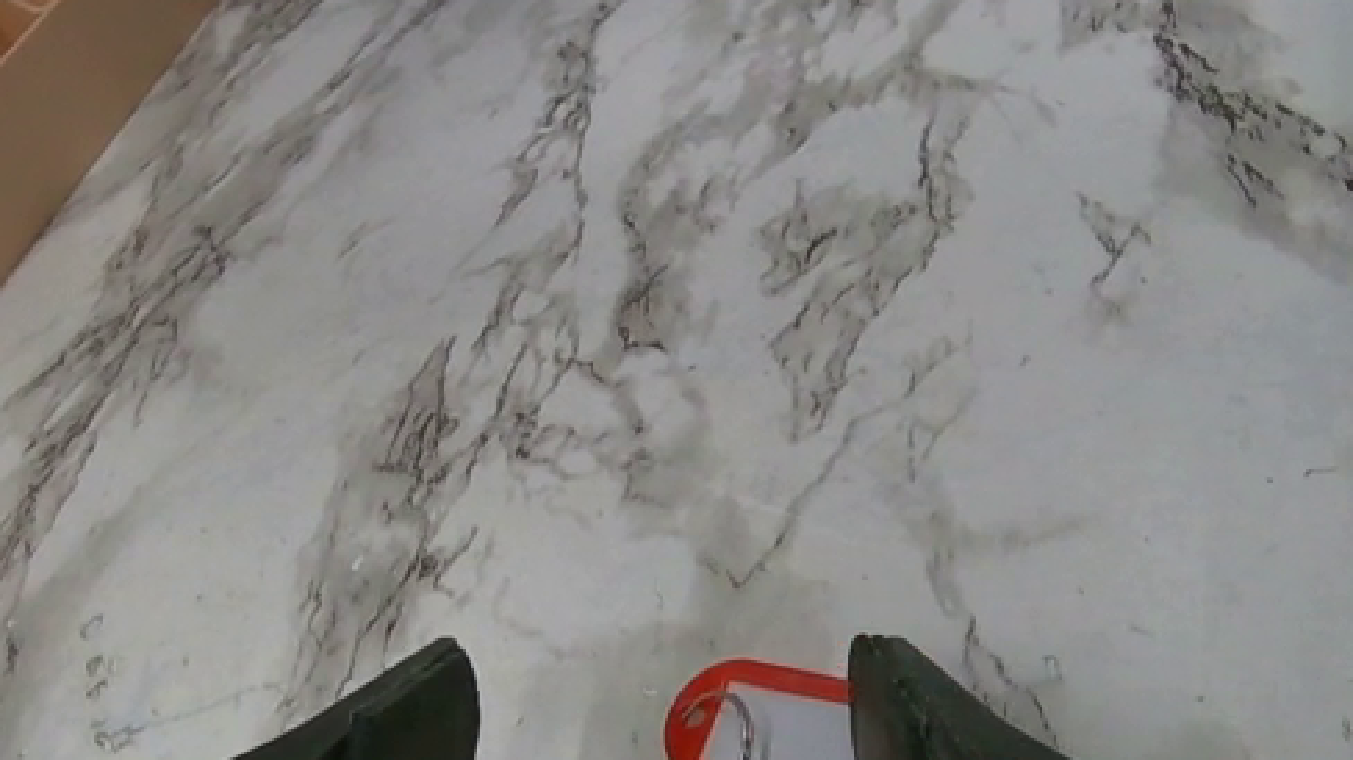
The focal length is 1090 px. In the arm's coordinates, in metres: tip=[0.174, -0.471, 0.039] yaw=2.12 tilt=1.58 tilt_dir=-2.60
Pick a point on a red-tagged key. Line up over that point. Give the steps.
Red-tagged key: at (755, 728)
Going straight down, the gripper lands at: (717, 738)
Offset right in the picture: about 0.006 m
Offset up in the picture: about 0.001 m
Picture right, in the arm's axes = (cos(yaw), sin(yaw)) = (cos(2.12), sin(2.12)) = (-0.522, 0.853)
Picture up, in the arm's axes = (-sin(yaw), cos(yaw)) = (-0.853, -0.522)
Move = offset right * picture right + offset up * picture up = 0.006 * (-0.522, 0.853) + 0.001 * (-0.853, -0.522) = (-0.004, 0.005) m
Target = tip + move = (0.174, -0.471) + (-0.004, 0.005) = (0.170, -0.466) m
Distance to move = sqrt((-0.004)^2 + 0.005^2) = 0.006 m
Lined up before moving (within 0.02 m)? 0.006 < 0.02, so yes
